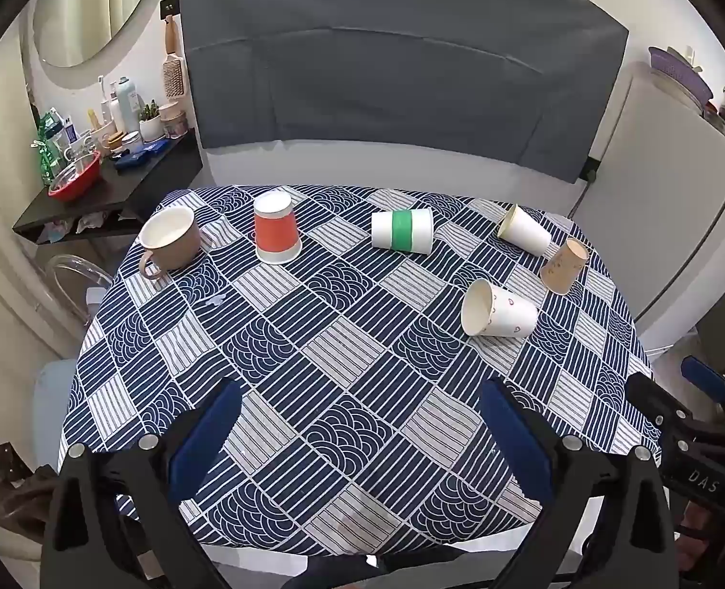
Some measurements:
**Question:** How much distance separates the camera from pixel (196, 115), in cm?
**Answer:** 60.4 cm

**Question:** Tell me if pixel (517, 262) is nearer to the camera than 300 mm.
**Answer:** No

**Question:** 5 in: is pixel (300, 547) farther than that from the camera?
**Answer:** Yes

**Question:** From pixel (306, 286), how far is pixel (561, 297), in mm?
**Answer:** 440 mm

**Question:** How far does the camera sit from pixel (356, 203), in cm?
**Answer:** 54.3 cm

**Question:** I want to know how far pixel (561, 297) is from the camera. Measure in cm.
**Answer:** 44.8 cm

